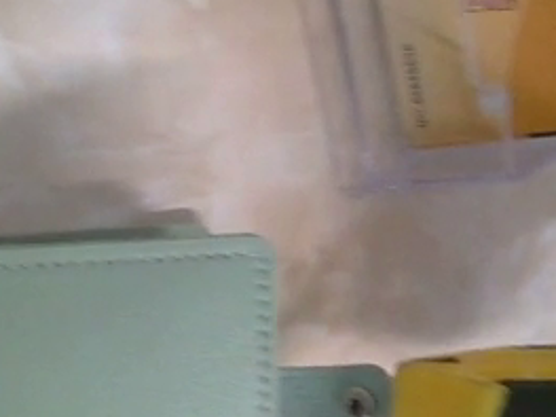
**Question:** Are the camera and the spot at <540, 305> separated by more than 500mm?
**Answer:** No.

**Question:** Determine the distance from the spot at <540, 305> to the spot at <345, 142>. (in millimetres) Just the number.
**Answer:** 129

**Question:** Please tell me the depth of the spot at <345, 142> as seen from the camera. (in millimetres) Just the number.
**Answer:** 244

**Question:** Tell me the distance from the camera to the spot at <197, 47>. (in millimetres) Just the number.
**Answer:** 206

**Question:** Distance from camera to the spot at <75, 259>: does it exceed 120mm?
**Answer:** Yes.

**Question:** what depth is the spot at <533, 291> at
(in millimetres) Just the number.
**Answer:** 322

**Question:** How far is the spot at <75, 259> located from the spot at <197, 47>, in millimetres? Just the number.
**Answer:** 75

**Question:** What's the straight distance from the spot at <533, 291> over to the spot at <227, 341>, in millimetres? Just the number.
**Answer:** 200

